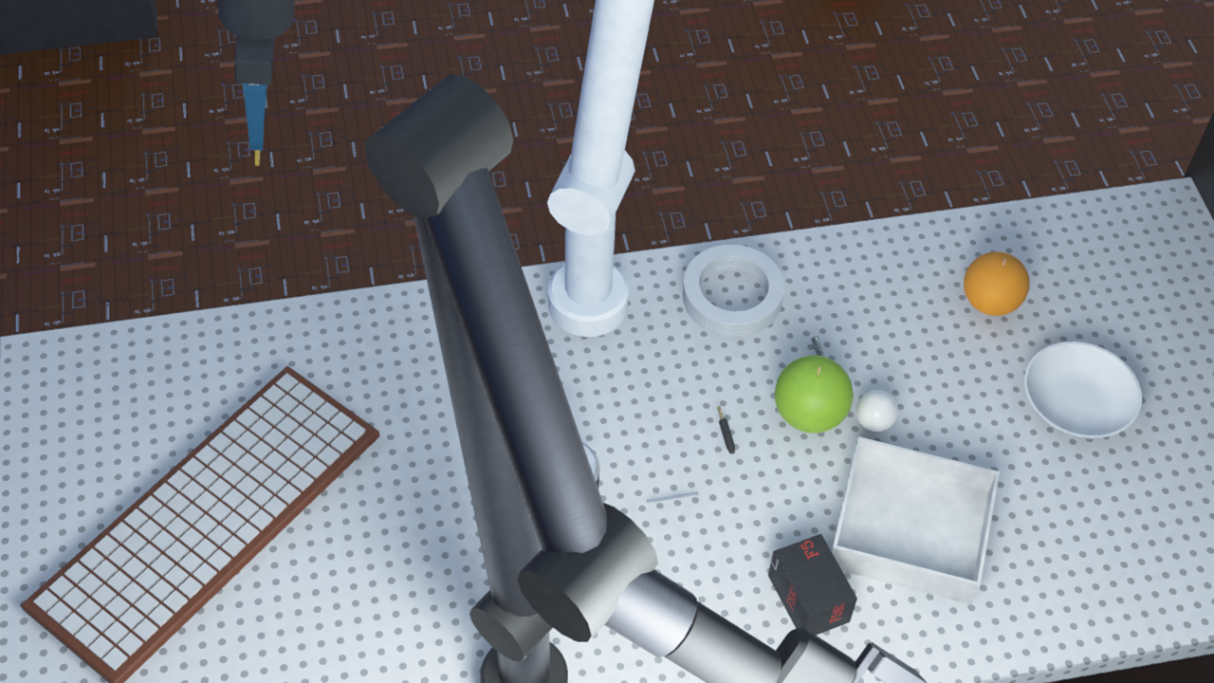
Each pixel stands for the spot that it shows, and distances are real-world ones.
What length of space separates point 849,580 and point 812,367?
0.712ft

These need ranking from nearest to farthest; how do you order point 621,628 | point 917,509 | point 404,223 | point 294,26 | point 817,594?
point 621,628, point 817,594, point 917,509, point 404,223, point 294,26

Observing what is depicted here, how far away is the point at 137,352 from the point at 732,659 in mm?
931

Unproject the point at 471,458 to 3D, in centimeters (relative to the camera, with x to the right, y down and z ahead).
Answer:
(-10.0, 8.6, 125.1)

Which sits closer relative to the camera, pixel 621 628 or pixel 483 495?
pixel 621 628

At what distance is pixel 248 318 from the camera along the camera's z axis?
5.982 feet

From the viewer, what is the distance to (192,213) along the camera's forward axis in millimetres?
3128

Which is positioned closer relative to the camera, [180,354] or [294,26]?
[180,354]

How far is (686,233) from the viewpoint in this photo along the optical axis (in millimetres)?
3132

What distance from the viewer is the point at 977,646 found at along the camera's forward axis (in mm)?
1618

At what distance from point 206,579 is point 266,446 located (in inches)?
6.13

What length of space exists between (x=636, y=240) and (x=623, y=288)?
1.310 meters

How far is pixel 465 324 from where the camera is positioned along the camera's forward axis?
104.2 cm

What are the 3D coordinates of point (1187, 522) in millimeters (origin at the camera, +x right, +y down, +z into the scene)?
(585, 182, 1706)

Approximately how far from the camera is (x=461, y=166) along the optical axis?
101.0 cm

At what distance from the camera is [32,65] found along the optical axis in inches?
131.46

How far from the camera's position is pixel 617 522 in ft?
3.507
